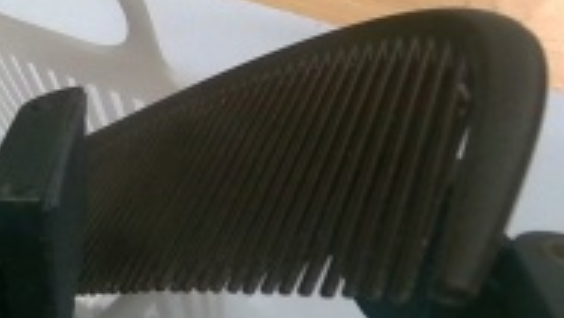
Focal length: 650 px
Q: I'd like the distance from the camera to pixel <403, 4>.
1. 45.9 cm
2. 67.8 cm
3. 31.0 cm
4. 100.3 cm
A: 3. 31.0 cm
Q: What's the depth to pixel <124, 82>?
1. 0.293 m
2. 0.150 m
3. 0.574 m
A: 2. 0.150 m
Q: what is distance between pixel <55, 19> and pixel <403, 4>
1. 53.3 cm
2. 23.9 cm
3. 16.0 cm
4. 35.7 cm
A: 3. 16.0 cm
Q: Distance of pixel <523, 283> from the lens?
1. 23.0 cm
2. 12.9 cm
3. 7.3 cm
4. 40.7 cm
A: 3. 7.3 cm
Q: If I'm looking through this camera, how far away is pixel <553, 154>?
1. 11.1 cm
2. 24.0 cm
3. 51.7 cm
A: 2. 24.0 cm
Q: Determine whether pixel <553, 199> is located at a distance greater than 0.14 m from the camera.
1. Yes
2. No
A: 1. Yes
